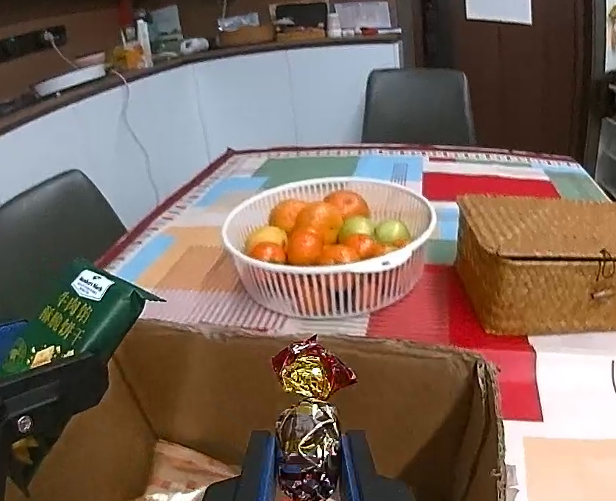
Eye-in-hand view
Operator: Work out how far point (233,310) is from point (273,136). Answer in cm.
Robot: 158.5 cm
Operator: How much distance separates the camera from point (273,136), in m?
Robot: 1.995 m
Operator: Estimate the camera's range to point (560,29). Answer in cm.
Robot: 182.7 cm
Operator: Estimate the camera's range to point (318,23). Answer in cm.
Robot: 188.9 cm
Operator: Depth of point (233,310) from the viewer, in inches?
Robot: 20.6 in
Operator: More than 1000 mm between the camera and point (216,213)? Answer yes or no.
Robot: no
